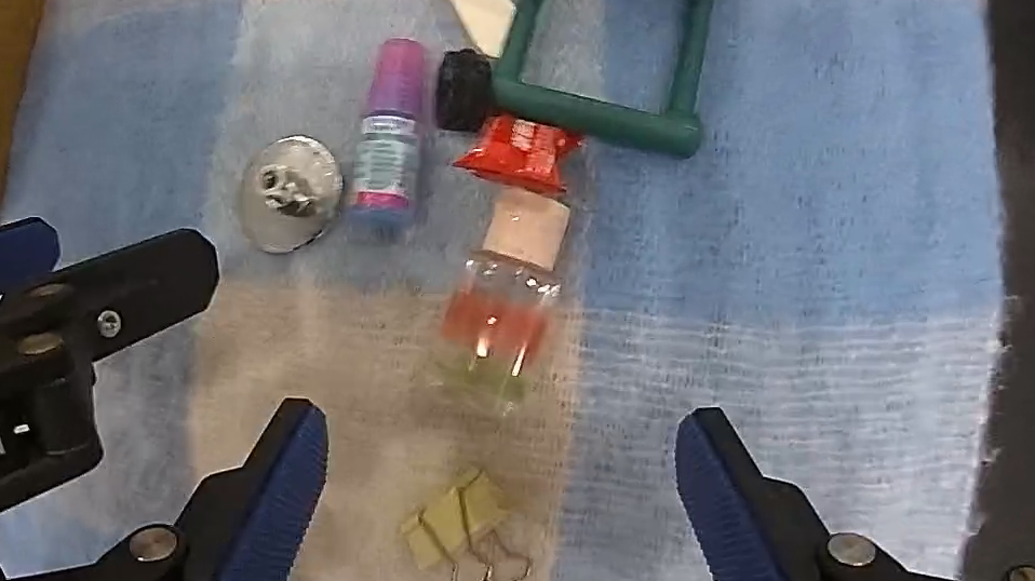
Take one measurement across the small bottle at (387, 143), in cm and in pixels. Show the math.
True span ≈ 5.7 cm
Opposite edges: (380, 227), (398, 37)
Apparent span = √((398 - 380)² + (227 - 37)²) = 191 px
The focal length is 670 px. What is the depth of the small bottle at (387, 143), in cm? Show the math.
Depth = focal length · true span / apparent span = 670 · 5.7 / 191 = 20.0 cm
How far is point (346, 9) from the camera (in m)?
0.205
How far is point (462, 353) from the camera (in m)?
0.186
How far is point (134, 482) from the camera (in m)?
0.204
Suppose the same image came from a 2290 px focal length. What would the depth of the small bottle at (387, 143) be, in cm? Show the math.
Depth = focal length · true span / apparent span = 2290 · 5.7 / 191 = 68.3 cm
